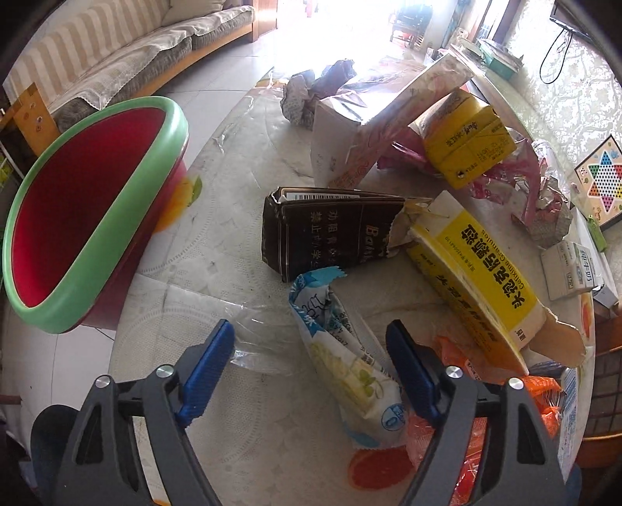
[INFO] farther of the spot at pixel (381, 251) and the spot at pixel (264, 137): the spot at pixel (264, 137)
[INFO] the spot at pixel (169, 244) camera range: 131 millimetres
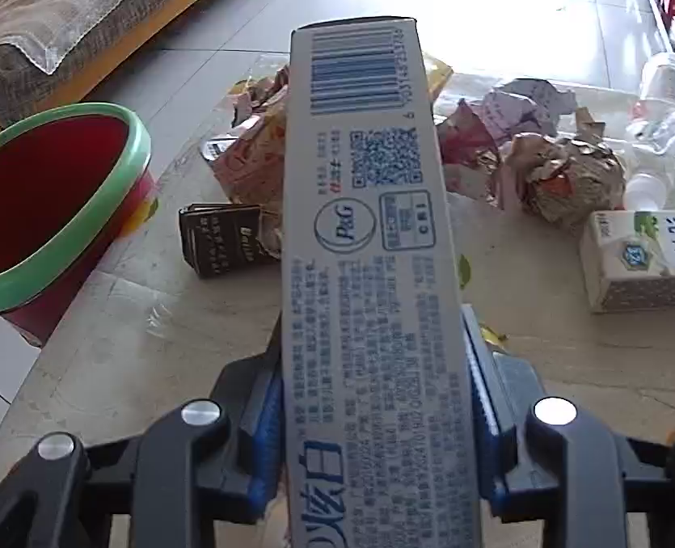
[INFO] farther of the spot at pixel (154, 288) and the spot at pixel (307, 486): the spot at pixel (154, 288)
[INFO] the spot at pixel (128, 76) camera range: 1434 millimetres
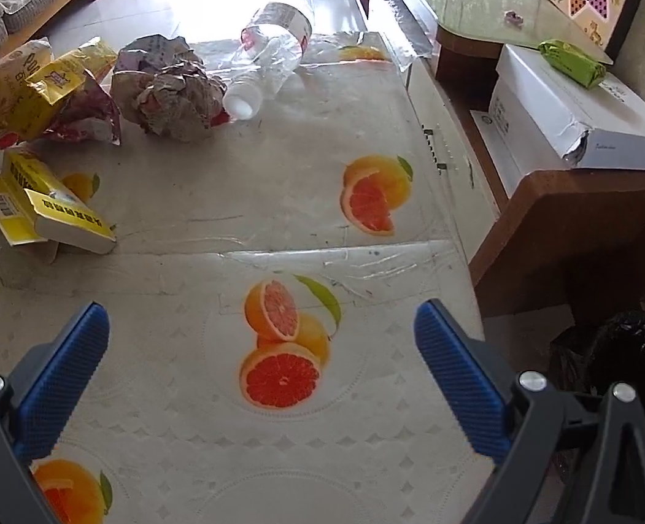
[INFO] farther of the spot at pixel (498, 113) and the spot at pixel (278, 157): the spot at pixel (498, 113)
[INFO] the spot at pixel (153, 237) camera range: 238 millimetres
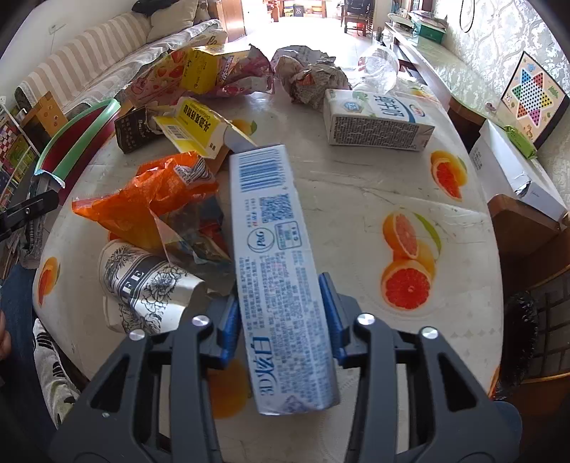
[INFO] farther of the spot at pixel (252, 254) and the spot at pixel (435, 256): the spot at pixel (435, 256)
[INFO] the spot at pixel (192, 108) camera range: 192 millimetres
